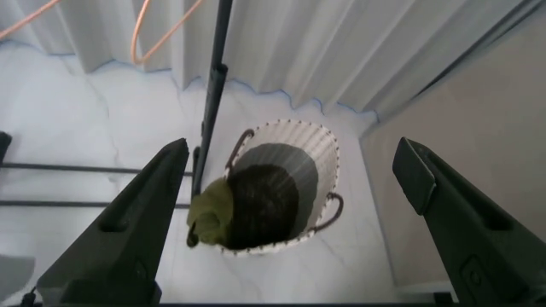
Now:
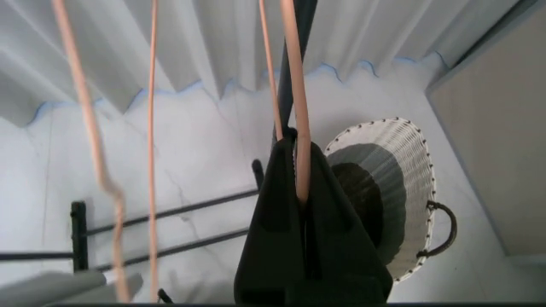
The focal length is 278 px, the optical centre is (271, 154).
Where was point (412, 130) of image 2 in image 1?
[331, 140]
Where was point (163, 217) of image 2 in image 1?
[91, 172]
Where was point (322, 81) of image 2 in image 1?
[276, 102]
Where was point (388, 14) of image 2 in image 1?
[337, 60]
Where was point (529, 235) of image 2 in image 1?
[413, 267]
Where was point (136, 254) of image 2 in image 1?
[48, 200]
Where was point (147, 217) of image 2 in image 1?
[74, 169]
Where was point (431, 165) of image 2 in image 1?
[338, 165]
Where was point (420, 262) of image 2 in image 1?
[308, 234]
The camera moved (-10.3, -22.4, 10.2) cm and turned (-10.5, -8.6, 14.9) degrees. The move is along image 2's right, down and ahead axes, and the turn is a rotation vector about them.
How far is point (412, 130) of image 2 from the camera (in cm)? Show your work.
In image 1: (331, 140)
Lens distortion: small
Without the rotation = (331, 140) rotated by (10.5, 8.6, -14.9) degrees = (366, 64)
Disparity in y = 64 - 130 = -66 px
Pixels from centre = 64 - 154 = -90 px
Depth = (focal length * move down - pixels from centre * move ahead) / disparity = (278 * (-22.4) - (-90) * 10.2) / (-66) = (-6227.2 - (-918)) / (-66) = -5309.2 / (-66) = 80.4 cm
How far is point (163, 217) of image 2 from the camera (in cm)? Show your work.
In image 1: (91, 172)
Lens distortion: small
Without the rotation = (91, 172) rotated by (10.5, 8.6, -14.9) degrees = (149, 159)
Disparity in y = 159 - 217 = -58 px
Pixels from centre = 159 - 154 = 5 px
Depth = (focal length * move down - pixels from centre * move ahead) / disparity = (278 * (-22.4) - 5 * 10.2) / (-58) = (-6227.2 - 51) / (-58) = -6278.2 / (-58) = 108.2 cm
